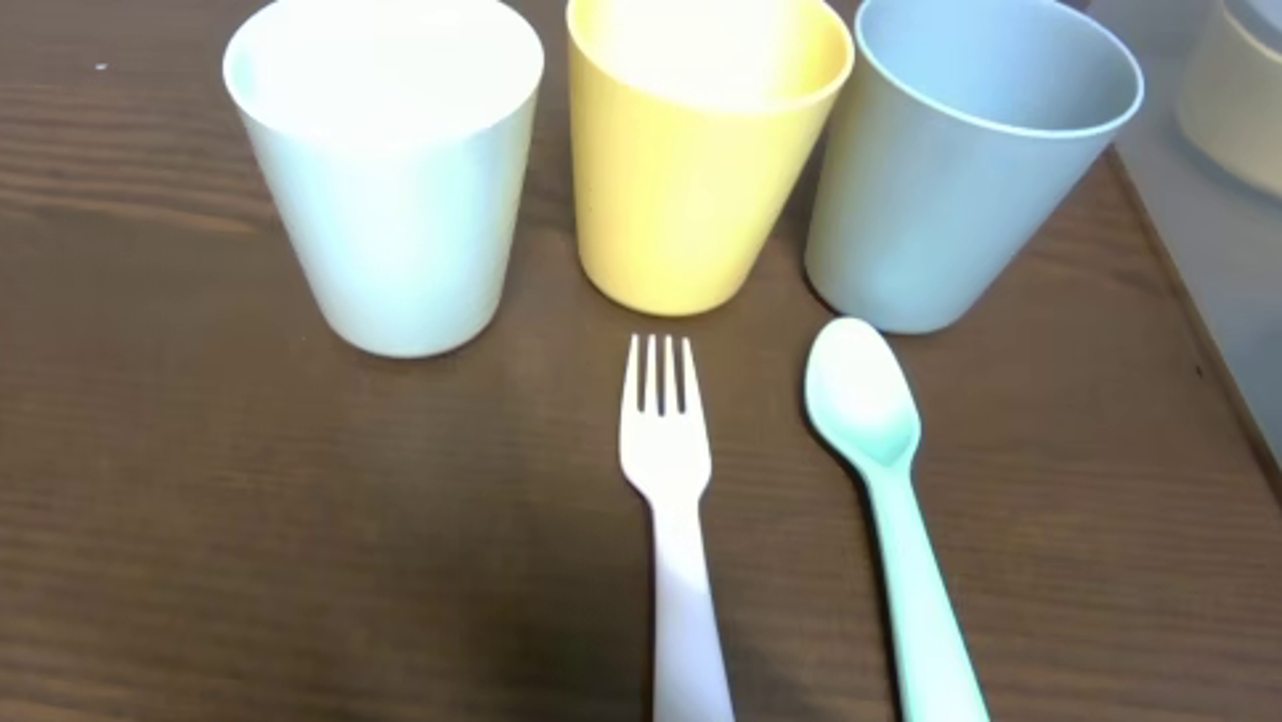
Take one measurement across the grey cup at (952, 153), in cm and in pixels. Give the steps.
True size ≈ 6.8 cm
Opposite edges: (856, 72), (1039, 226)
Size in the image = √((1039 − 856)² + (226 − 72)²) = 239 px
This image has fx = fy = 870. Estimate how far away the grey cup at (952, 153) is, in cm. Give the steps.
Distance from the camera = focal length × true size / size in the image = 870 × 6.8 / 239 = 24.8 cm
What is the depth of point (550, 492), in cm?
24.1
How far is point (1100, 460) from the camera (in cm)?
26.0
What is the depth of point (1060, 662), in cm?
22.1
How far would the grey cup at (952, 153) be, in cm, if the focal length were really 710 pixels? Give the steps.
Distance from the camera = focal length × true size / size in the image = 710 × 6.8 / 239 = 20.2 cm
